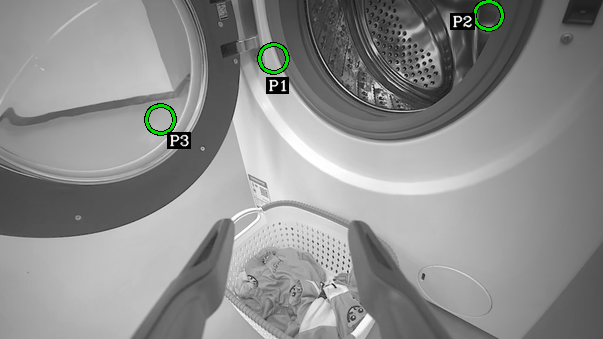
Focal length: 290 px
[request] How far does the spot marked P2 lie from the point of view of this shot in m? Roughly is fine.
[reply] 0.52 metres
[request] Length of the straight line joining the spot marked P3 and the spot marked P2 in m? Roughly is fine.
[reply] 0.57 metres
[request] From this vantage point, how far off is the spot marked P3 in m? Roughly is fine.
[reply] 0.43 metres
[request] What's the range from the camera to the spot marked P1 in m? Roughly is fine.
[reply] 0.47 metres
